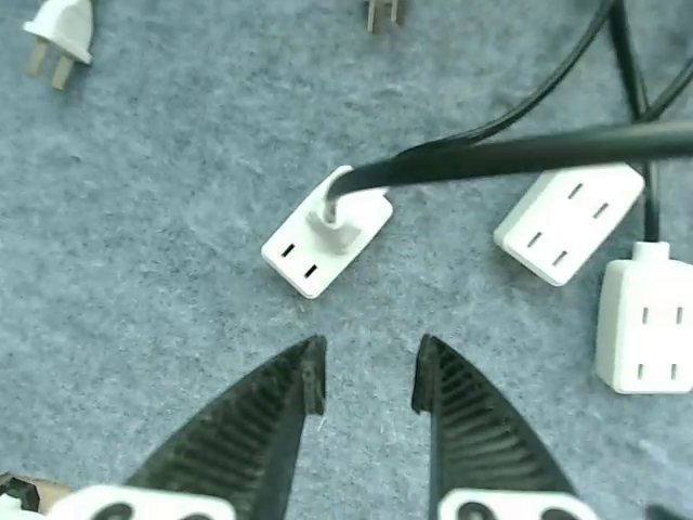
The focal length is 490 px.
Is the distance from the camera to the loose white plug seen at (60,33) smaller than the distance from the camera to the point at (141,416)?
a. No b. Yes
b
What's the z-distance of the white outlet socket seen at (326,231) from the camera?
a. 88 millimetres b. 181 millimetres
b
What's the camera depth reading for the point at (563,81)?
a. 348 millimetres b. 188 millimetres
b
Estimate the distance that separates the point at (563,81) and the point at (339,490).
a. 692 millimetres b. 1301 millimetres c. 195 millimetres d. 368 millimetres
c
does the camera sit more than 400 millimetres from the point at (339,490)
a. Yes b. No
b
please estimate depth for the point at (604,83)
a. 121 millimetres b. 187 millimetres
b
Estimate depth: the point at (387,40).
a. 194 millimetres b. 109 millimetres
a
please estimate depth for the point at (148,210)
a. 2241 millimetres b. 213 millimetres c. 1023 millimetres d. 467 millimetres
b
